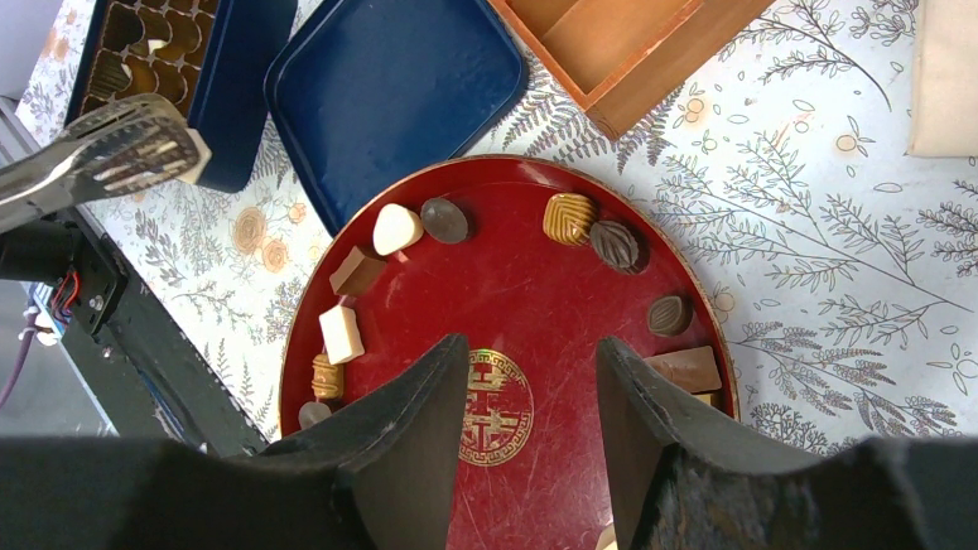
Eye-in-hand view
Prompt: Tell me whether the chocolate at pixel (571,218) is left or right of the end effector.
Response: The chocolate at pixel (571,218)? right.

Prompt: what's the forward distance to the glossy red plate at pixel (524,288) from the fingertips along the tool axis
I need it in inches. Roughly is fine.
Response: 5 in or so.

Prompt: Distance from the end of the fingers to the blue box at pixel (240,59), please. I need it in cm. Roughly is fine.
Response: The fingertips are 40 cm from the blue box at pixel (240,59).

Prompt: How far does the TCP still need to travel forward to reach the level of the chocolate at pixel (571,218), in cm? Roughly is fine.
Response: Around 14 cm to go.

